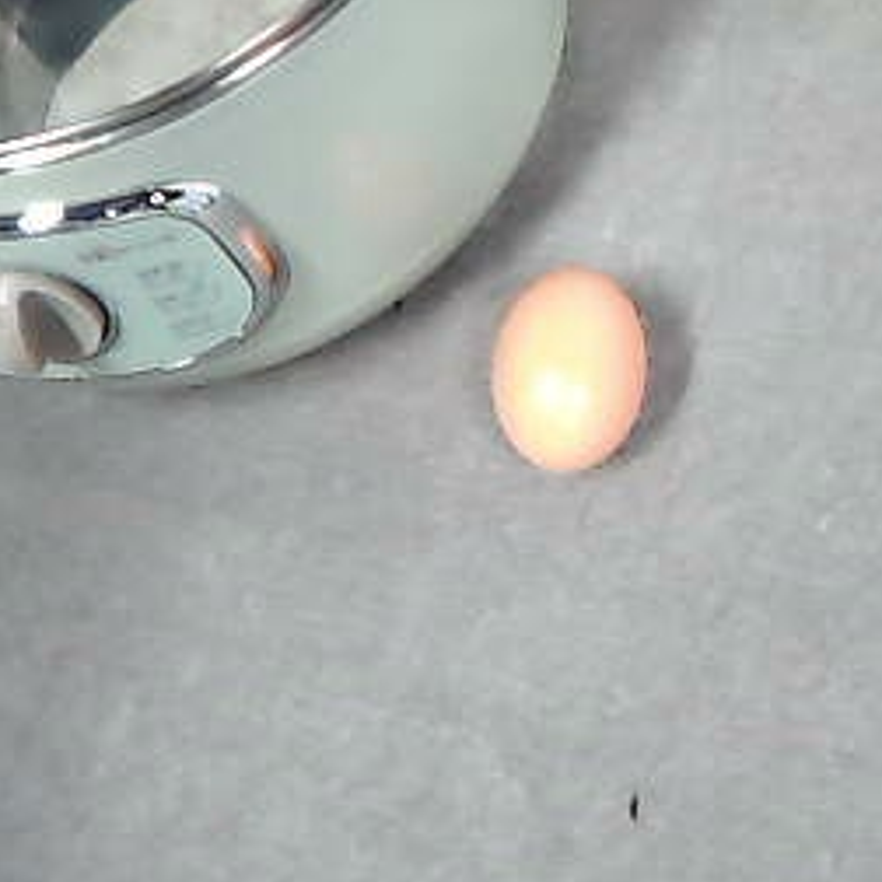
Input: Can you estimate how wide the egg at (568, 372) actually is?
Output: 0.042 m
Input: Where along the depth axis is the pot at (50, 190), counting from the camera?
Output: 0.382 m
